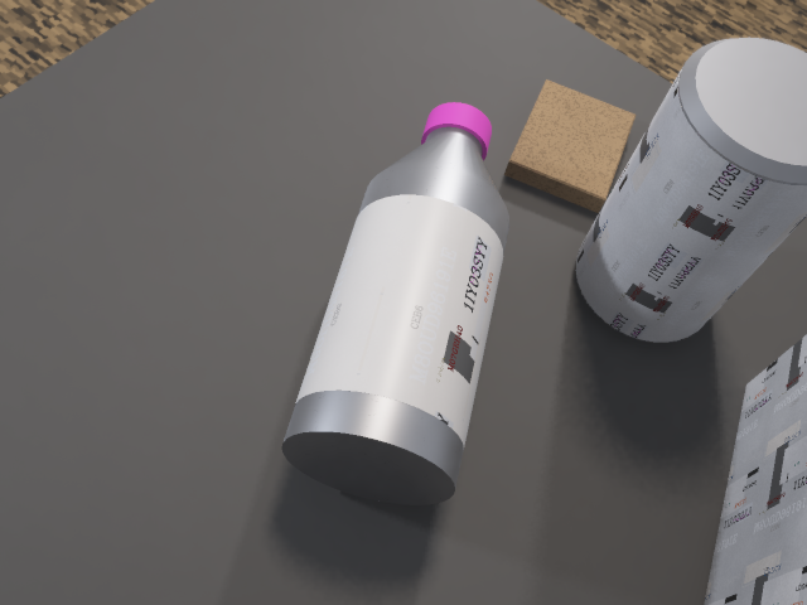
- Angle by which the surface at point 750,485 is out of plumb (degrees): 0°
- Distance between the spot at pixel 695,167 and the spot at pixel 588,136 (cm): 13.6 cm
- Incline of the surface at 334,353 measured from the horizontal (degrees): 44°
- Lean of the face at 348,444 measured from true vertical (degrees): 0°
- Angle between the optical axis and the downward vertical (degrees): 31°
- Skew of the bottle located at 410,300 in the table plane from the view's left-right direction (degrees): 77°
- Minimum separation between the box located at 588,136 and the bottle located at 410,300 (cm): 2.0 cm
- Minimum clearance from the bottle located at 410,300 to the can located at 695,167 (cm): 3.8 cm
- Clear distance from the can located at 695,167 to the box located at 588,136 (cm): 0.9 cm
